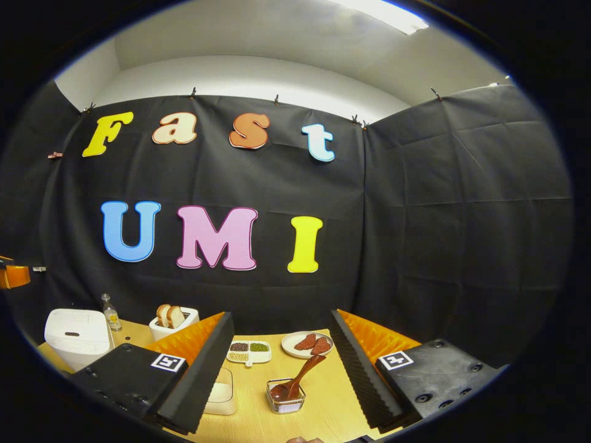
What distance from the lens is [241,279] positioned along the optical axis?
0.822 meters

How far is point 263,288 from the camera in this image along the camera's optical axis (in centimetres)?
85.6

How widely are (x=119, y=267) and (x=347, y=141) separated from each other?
1565 millimetres

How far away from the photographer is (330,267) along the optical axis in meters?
1.003

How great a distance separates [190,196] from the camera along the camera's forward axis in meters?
0.783

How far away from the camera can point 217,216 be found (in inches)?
32.25

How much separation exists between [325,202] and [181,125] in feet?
2.997

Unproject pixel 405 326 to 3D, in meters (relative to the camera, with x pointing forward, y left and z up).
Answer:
(0.713, -0.546, -0.566)

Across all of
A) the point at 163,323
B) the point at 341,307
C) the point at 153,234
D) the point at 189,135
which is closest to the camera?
the point at 163,323

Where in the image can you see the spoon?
(300,376)

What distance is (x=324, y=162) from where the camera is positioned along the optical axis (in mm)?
1094

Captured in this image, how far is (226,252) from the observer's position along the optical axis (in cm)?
81.4

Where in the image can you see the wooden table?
(329, 406)

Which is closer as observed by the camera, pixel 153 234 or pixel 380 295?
pixel 153 234

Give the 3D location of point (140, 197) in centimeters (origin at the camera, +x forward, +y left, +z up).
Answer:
(69.3, 71.1, 13.1)

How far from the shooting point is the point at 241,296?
2.661ft

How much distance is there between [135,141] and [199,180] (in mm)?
475

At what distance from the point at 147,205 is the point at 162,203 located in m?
0.076

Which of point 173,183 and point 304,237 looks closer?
point 173,183
